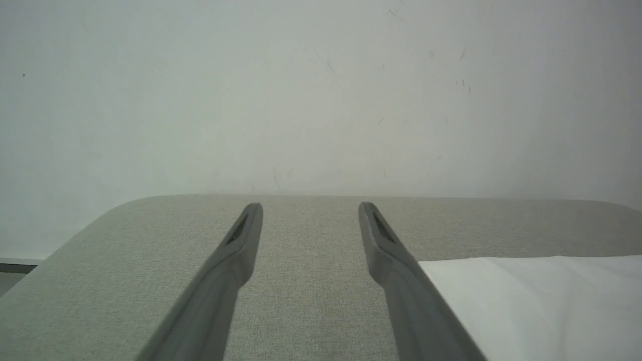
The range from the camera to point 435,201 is 46cm.
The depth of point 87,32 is 45cm.
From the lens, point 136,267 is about 28cm away.
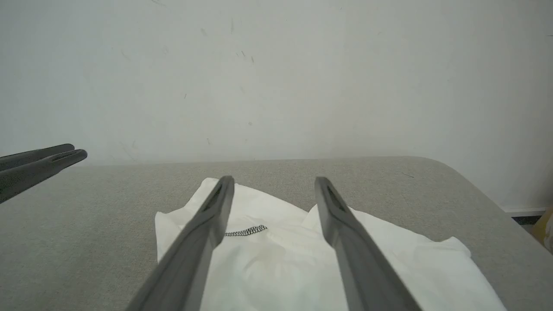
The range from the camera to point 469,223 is 29cm.
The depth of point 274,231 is 28cm.
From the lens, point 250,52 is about 46cm away.
